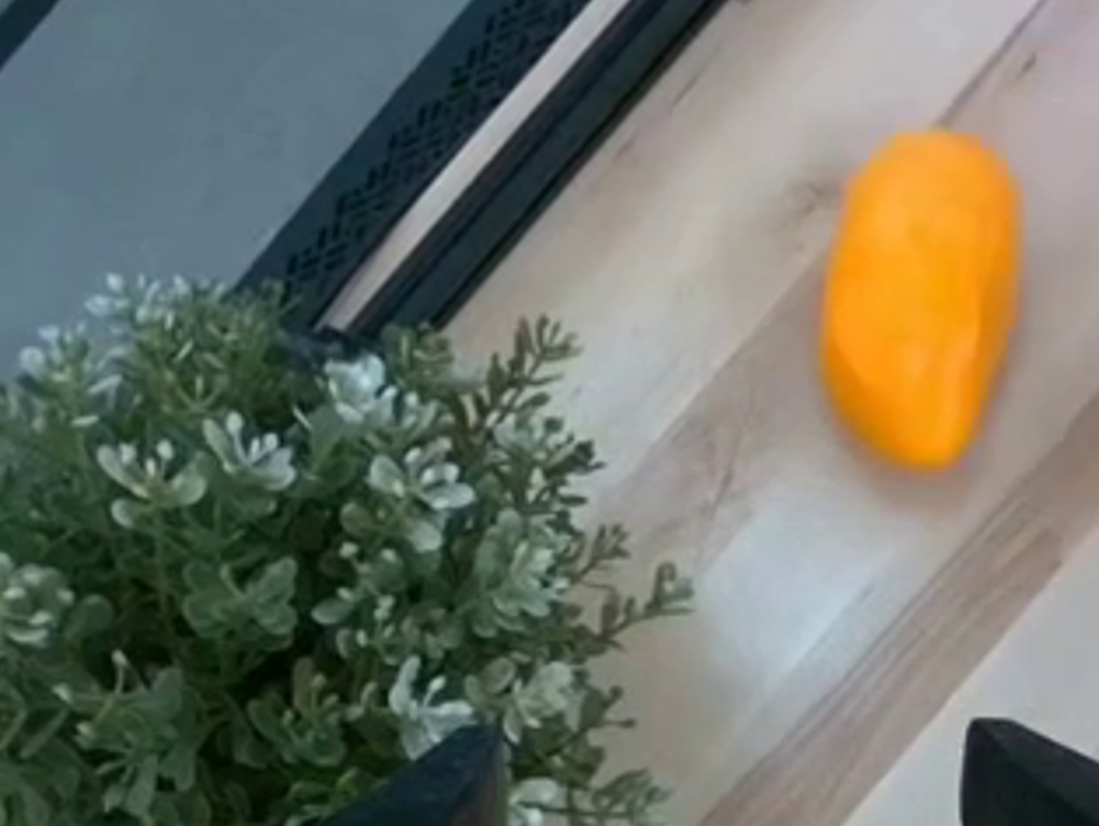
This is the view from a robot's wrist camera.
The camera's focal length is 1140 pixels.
**Question:** Would a gripper moving from the bushy potted plant to the orange pepper at [922, 271] need to go leftward in the frame? Answer in JSON.
**Answer:** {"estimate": "no"}

**Question:** If the only one of the orange pepper at [922, 271] and the bushy potted plant left unmoved is the one nearest the lens, is the orange pepper at [922, 271] left unmoved? Answer in JSON.
**Answer:** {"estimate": "no"}

**Question:** After trading the spots of the bushy potted plant and the orange pepper at [922, 271], which way would the orange pepper at [922, 271] have moved in the picture, left or right? Answer in JSON.
**Answer:** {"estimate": "left"}

**Question:** Treated as a south-up map, would the orange pepper at [922, 271] lie to the north of the bushy potted plant? Answer in JSON.
**Answer:** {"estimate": "no"}

